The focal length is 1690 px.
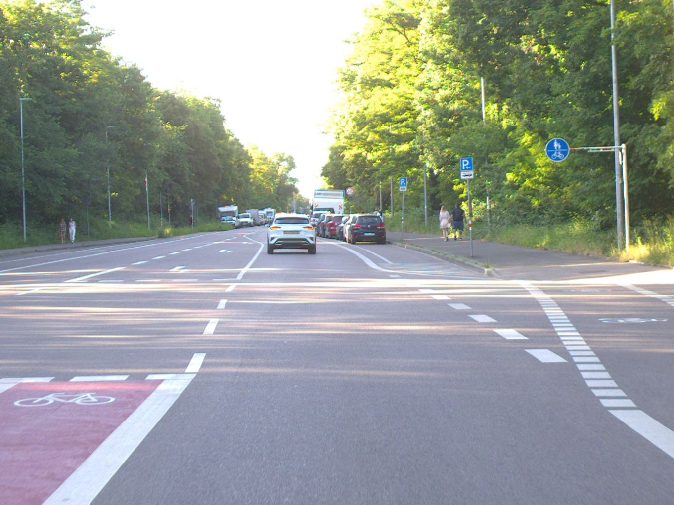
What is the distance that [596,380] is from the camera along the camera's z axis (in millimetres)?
14682

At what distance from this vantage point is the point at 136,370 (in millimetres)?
15821

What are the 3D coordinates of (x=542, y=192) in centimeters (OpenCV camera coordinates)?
(847, -244, 6985)

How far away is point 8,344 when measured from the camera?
63.5ft

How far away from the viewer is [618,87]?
49.7 metres

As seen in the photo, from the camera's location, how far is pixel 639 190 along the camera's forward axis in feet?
163

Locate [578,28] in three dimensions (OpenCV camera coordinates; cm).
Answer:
(703, -649, 4920)

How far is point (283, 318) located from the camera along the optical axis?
22980 mm

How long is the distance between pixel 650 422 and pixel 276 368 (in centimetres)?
477

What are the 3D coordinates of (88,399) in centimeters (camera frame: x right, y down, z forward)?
(-196, 115, 1336)

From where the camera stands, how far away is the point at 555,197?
213 ft

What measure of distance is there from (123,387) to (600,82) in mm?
36927

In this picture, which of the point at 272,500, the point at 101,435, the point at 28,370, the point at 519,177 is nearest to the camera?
the point at 272,500

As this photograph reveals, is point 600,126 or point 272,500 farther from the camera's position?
point 600,126

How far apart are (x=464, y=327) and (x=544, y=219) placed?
50388 millimetres

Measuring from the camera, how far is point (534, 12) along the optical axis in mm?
51306

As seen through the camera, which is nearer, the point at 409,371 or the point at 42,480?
the point at 42,480

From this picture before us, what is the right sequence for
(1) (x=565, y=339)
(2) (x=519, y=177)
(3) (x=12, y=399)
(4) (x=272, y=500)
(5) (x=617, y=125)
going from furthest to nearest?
(2) (x=519, y=177) → (5) (x=617, y=125) → (1) (x=565, y=339) → (3) (x=12, y=399) → (4) (x=272, y=500)

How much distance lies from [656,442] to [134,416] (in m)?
3.77

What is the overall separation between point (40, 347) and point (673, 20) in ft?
97.1

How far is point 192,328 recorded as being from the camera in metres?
21.1

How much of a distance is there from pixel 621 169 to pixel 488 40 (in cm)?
596

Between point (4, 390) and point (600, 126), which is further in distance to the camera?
point (600, 126)
